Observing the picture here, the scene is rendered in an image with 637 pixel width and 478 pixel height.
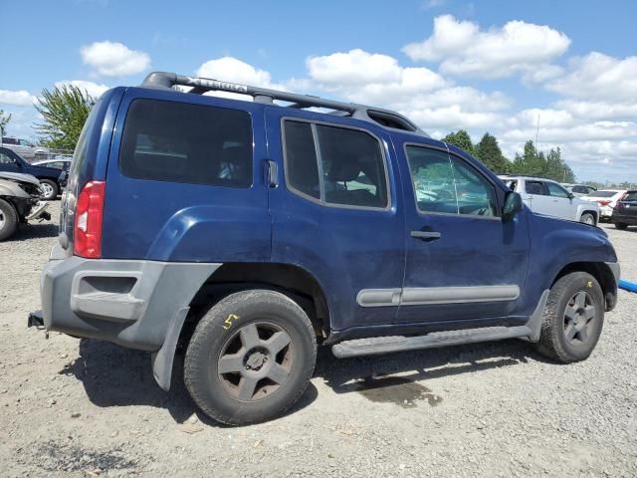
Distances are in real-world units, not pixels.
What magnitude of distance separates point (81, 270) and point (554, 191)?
15.8 metres

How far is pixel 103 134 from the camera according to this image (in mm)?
2793

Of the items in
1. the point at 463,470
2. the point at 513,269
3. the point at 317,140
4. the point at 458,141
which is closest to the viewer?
the point at 463,470

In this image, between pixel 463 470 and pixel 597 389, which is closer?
pixel 463 470

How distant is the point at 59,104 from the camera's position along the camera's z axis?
1615 inches

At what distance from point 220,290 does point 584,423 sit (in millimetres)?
2633

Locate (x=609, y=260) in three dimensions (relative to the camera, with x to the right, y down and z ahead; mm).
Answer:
(2715, 200, 4711)

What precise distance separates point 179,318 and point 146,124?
112 centimetres

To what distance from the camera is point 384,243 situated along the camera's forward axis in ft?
11.4

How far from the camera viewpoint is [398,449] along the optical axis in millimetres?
3016

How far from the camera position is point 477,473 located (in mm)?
2816

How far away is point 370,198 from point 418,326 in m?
1.05

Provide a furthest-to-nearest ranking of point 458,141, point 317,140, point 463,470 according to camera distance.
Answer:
point 458,141, point 317,140, point 463,470

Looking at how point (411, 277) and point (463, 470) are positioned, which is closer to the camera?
point (463, 470)

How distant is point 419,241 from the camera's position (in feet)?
11.9

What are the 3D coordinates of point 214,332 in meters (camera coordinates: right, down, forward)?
(-0.61, 0.54, 2.96)

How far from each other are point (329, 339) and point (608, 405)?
217cm

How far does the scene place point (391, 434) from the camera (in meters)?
3.19

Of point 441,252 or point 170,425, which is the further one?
point 441,252

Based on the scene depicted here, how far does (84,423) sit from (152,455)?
595 mm

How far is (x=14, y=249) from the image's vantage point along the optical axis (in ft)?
27.9

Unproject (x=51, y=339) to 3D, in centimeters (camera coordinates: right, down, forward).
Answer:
(-234, 88, 443)

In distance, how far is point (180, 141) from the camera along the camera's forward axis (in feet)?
9.75
